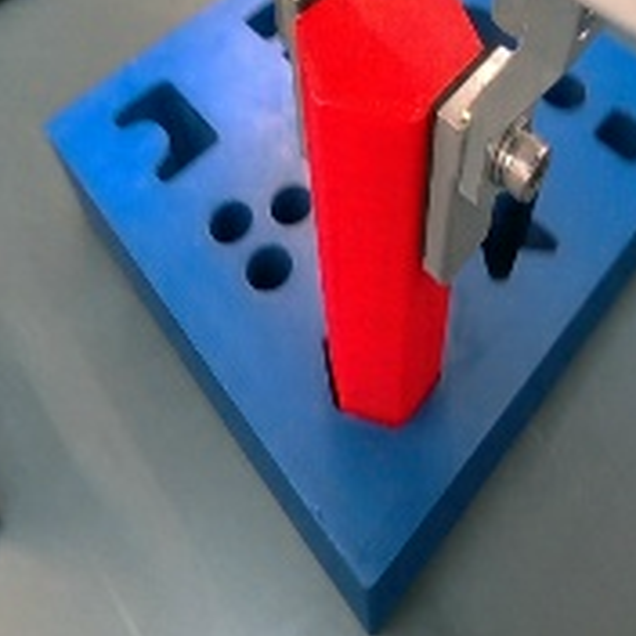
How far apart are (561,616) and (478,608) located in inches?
1.22

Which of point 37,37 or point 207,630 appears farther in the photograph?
point 37,37

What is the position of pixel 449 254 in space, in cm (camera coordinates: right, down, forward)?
(3.1, -1.1, 13.1)

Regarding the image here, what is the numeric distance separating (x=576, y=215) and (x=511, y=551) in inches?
4.21

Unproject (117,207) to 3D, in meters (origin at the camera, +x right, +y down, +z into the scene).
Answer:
(-0.088, -0.037, 0.256)

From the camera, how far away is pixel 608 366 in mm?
247

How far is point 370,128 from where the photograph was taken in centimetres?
11.6

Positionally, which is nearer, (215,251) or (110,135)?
(215,251)

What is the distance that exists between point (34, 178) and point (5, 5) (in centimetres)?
15.0

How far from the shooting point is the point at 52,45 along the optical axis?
1.289 ft

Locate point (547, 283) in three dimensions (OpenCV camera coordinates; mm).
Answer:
(90, -10, 215)

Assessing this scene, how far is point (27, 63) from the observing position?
1.268ft

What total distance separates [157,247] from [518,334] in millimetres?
150

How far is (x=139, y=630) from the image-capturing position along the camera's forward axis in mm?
222

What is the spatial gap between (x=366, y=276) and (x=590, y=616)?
0.141 metres

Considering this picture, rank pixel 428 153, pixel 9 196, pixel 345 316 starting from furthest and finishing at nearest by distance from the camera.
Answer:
pixel 9 196
pixel 345 316
pixel 428 153

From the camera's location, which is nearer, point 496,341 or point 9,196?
point 496,341

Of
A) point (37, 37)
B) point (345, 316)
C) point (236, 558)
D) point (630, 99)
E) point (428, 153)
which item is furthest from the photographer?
point (37, 37)

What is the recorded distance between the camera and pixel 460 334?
0.209 meters

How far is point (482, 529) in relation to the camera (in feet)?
0.731

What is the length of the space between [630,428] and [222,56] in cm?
23.9

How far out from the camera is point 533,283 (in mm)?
215

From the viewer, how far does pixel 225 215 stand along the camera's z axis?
0.831 feet
